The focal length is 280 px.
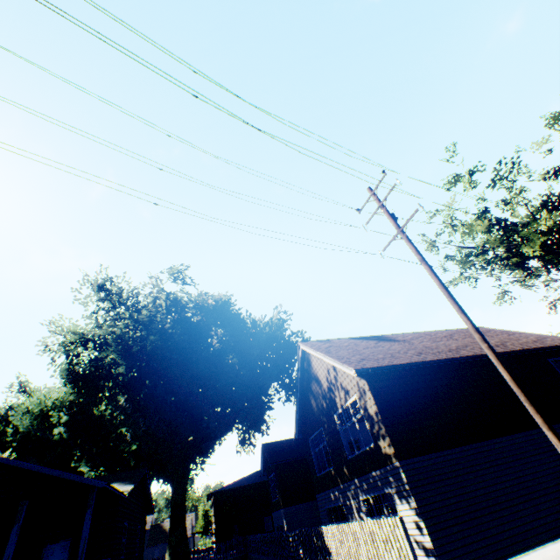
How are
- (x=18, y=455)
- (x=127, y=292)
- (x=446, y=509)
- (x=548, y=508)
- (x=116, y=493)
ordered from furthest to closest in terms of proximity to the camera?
1. (x=18, y=455)
2. (x=127, y=292)
3. (x=116, y=493)
4. (x=548, y=508)
5. (x=446, y=509)

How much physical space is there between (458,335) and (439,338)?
6.38 ft

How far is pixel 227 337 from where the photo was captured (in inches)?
1347

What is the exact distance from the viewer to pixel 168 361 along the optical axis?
30.2 meters

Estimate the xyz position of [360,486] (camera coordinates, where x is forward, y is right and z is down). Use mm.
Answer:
(12547, 3588, 9273)

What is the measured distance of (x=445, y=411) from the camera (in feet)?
38.7

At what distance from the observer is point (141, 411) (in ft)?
97.2

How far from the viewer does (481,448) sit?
36.2 ft

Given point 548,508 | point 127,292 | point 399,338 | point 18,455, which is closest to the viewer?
point 548,508

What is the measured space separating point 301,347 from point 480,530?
11.1 meters

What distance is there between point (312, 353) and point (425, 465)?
751 cm

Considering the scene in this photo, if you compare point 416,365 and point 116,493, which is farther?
point 116,493

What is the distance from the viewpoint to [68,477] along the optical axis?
11953 mm

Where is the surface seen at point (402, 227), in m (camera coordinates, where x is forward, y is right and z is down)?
(10.41, 4.57, -1.97)

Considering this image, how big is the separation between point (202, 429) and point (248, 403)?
13.9 metres

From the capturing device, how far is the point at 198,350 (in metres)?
31.9

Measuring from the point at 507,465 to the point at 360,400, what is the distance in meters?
5.72

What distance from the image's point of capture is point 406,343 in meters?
17.2

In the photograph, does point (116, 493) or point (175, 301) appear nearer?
point (116, 493)

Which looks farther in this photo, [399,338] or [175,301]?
[175,301]

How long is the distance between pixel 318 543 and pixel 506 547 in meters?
6.30

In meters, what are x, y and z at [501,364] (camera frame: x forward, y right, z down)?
(7.10, 5.63, 2.14)

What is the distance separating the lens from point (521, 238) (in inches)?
979
